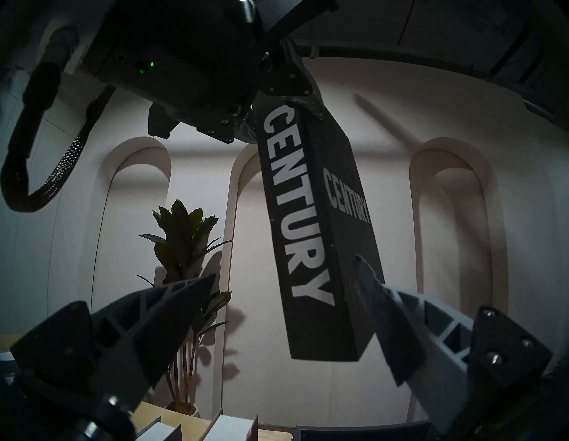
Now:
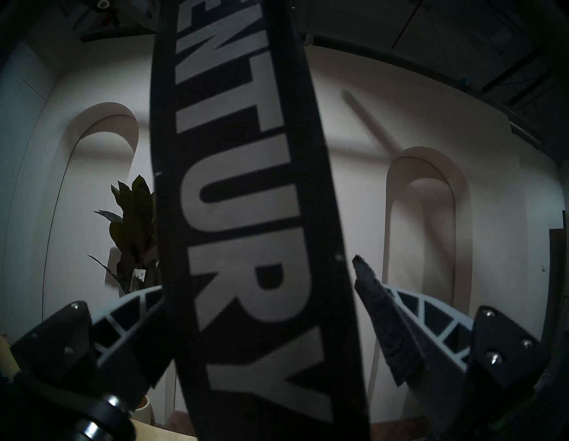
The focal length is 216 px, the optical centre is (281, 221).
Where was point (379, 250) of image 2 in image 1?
[410, 246]
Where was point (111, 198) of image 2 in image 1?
[152, 222]
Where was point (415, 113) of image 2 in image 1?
[428, 105]
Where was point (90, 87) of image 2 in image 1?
[119, 124]
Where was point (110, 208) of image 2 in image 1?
[153, 232]
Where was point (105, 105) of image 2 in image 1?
[136, 140]
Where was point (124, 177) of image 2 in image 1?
[162, 203]
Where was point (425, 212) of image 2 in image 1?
[454, 203]
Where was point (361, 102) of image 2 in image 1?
[373, 103]
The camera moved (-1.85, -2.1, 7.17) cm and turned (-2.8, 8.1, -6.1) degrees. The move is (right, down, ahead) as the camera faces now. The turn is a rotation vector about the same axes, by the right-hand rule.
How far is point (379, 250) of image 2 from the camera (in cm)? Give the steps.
Match in image 1: (410, 246)
Lens distortion: too large to triangulate
Estimated depth ≈ 140.5 cm
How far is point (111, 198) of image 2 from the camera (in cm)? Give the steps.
Match in image 1: (152, 222)
Lens distortion: too large to triangulate
Estimated depth ≈ 150.1 cm
